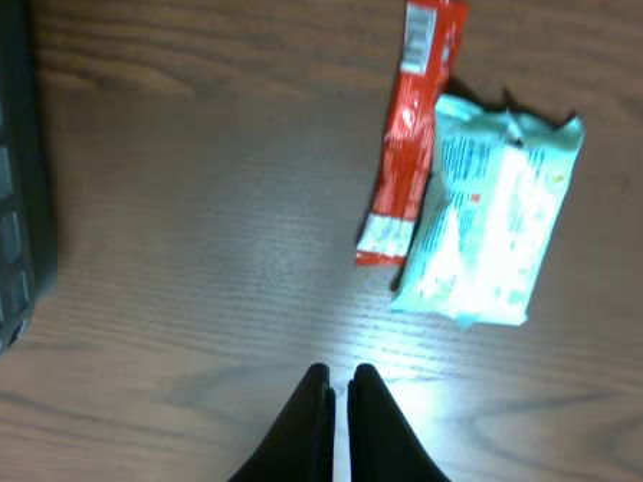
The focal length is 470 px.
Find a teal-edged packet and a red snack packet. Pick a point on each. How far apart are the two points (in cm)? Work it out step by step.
Teal-edged packet: pixel (504, 157), depth: about 24.4 cm
Red snack packet: pixel (438, 12), depth: about 24.2 cm
Difference in the image plane: about 8.3 cm
Depth difference = 24.4 - 24.2 = 0.2 cm
Distance = sqrt(difference in the image plane^2 + depth difference^2) = sqrt(8.3^2 + 0.2^2) = 8.3 cm
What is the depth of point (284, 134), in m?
0.28
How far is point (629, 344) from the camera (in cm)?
30.0
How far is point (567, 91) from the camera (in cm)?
25.6
